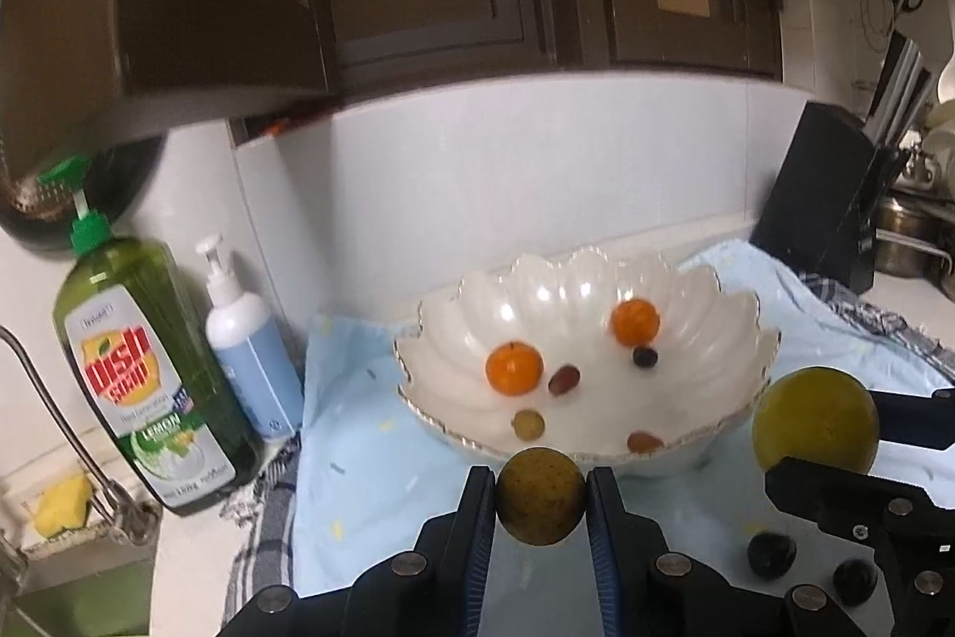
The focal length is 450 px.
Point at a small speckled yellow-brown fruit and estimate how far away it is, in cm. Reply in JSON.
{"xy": [542, 507], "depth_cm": 11.1}
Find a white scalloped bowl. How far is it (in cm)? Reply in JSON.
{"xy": [722, 321], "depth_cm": 35.7}
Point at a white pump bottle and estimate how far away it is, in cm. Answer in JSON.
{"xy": [251, 358], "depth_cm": 29.8}
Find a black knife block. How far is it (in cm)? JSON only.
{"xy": [825, 210], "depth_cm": 43.3}
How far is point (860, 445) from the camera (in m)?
0.116
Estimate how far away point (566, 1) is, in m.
0.406
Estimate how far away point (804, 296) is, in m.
0.452
